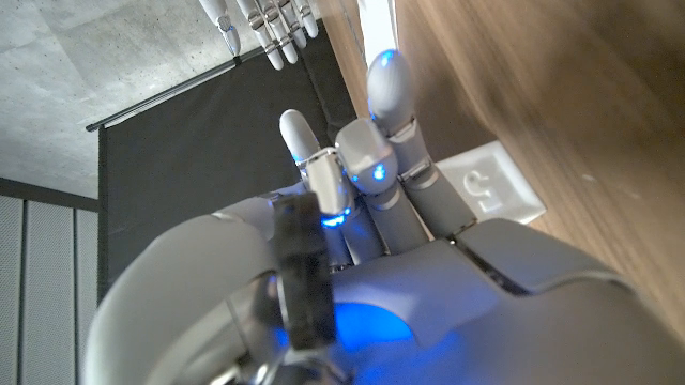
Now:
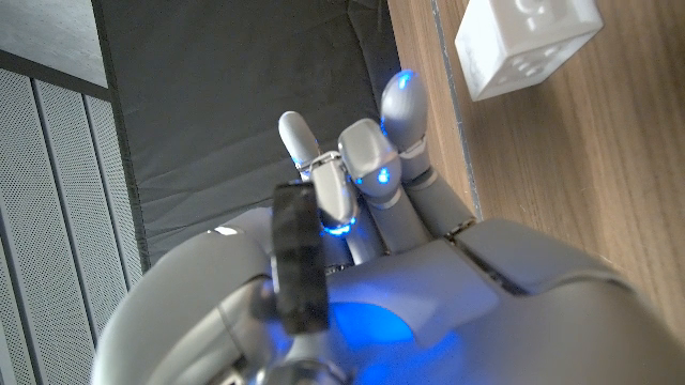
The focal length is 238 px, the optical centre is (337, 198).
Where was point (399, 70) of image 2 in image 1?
hidden
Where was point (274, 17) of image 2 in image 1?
[262, 140]
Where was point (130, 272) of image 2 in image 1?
out of view
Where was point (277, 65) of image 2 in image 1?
[265, 180]
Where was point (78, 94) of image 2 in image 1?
[70, 209]
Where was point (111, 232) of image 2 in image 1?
[72, 361]
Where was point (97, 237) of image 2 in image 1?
[53, 371]
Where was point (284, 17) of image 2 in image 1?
[271, 140]
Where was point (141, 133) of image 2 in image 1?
[124, 252]
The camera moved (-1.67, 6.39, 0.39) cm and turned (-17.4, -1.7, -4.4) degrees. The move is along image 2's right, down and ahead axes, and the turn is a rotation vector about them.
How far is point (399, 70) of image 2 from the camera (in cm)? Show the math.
In image 1: hidden, so can't triangulate
Depth ≈ 60.7 cm
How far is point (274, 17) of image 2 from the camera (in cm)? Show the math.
In image 1: (262, 140)
Lens distortion: small, but non-square pixels can throw off triangulation
Depth ≈ 66.4 cm
